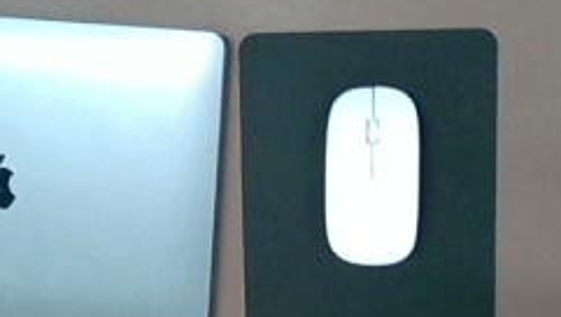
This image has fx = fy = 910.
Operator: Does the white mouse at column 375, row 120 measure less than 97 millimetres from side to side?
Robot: yes
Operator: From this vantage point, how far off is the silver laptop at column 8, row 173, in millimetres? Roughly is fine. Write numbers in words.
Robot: six hundred four millimetres
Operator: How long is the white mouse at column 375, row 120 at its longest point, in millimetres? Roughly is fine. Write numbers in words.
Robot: one hundred thirteen millimetres
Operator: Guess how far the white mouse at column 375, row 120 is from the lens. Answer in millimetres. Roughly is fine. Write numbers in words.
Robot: five hundred sixty-six millimetres
